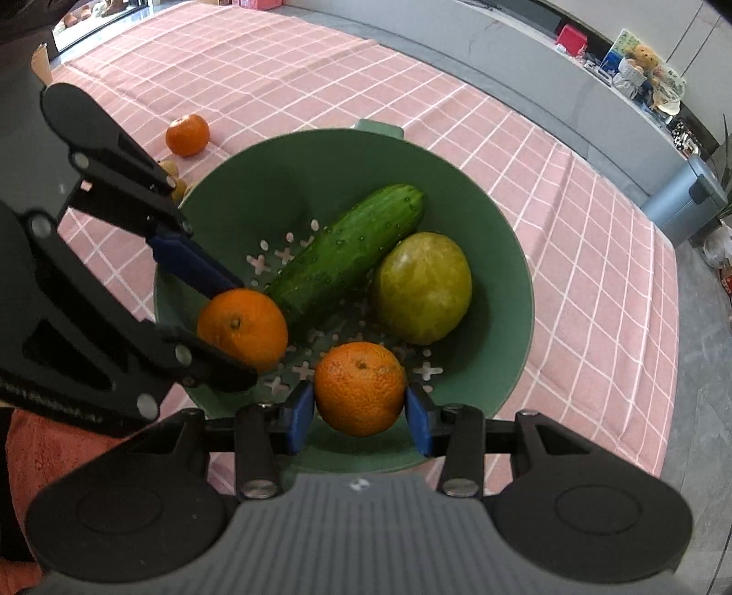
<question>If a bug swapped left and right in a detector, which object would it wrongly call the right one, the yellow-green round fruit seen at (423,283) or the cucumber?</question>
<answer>the cucumber</answer>
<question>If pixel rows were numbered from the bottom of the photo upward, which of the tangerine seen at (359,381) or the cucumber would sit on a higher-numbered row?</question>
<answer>the cucumber</answer>
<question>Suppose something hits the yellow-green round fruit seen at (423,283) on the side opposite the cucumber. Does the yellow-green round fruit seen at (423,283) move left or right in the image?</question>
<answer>left</answer>
